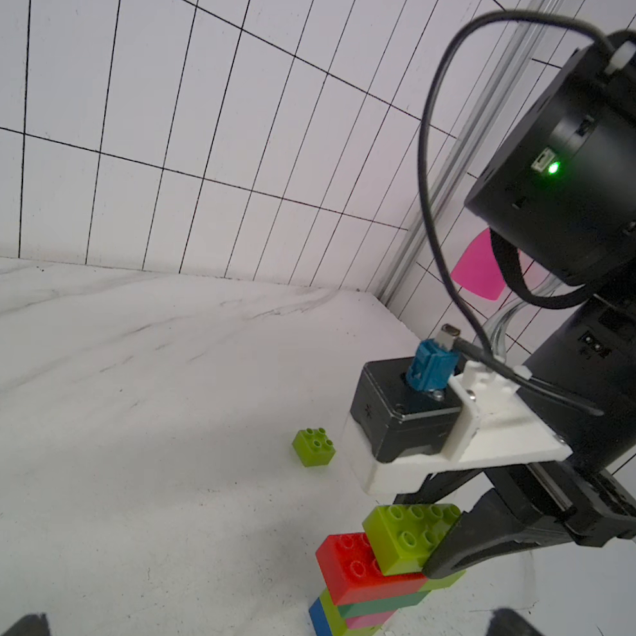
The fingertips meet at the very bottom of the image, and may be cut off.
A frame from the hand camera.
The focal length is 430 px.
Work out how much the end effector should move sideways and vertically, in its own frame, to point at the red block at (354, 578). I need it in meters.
right 0.054 meters, down 0.115 meters
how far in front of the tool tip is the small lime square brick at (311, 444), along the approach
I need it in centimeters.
approximately 29.6 centimeters
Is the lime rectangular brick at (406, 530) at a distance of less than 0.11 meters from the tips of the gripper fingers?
no
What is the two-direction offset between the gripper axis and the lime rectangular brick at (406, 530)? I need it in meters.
right 0.085 meters, down 0.096 meters
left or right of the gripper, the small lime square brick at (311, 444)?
right
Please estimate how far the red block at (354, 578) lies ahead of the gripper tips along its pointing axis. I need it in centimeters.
approximately 11.0 centimeters
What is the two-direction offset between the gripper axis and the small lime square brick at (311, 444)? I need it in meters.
right 0.053 meters, down 0.157 meters
